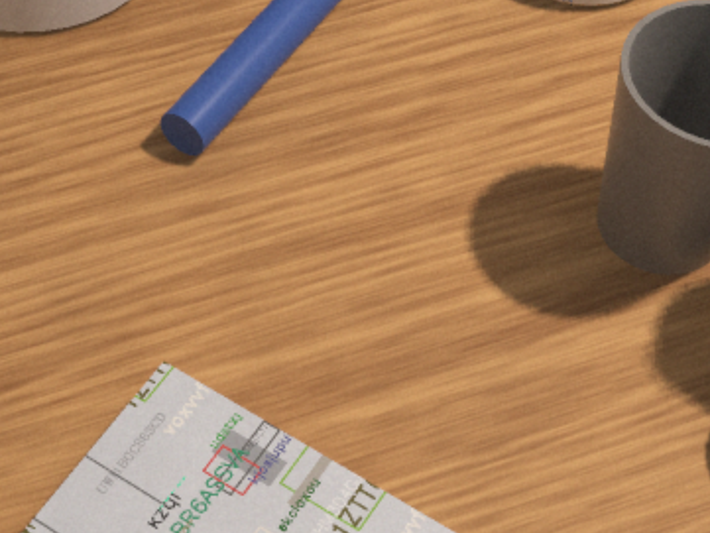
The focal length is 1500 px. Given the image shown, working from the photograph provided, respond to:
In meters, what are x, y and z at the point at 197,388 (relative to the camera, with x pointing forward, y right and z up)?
(0.600, -0.063, -0.049)

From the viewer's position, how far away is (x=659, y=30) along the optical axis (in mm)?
644

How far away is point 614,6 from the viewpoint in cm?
78.0

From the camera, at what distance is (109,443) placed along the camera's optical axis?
0.582m

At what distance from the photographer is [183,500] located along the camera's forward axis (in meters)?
0.570

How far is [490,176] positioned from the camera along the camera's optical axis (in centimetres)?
70.9

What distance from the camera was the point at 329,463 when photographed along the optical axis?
1.921 feet

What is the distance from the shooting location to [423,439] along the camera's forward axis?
0.624 meters

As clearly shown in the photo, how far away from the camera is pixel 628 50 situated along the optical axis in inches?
24.56

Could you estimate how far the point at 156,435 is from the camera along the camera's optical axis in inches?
23.06
